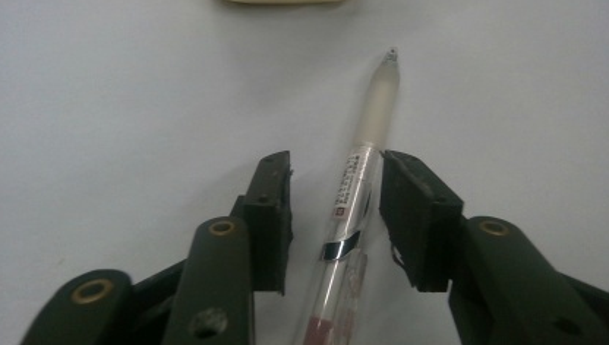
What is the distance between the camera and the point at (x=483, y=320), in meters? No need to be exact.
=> 0.06 meters
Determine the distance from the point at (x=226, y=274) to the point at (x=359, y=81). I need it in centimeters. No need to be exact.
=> 11 centimeters
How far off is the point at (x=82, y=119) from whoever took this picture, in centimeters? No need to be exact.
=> 12 centimeters
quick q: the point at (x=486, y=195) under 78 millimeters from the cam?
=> No
